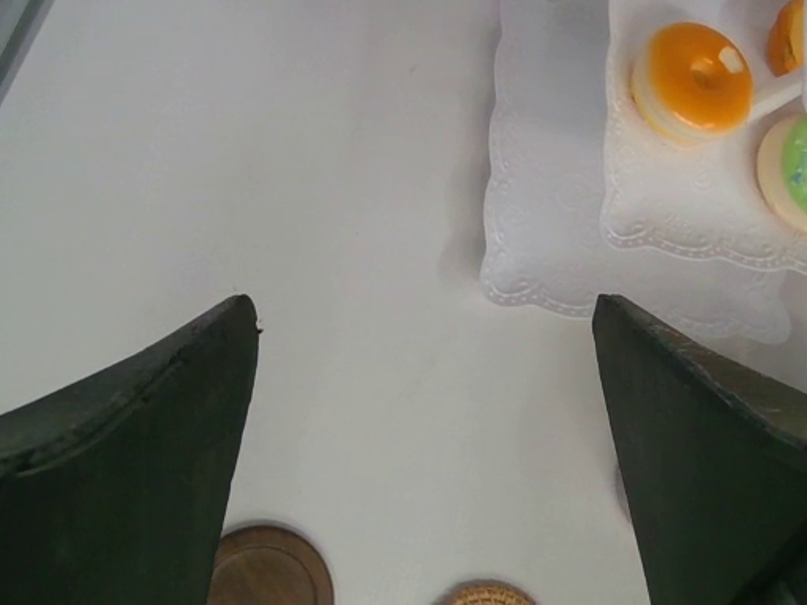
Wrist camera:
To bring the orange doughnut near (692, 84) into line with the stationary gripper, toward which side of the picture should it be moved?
Left
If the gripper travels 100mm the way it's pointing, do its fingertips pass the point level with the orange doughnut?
No
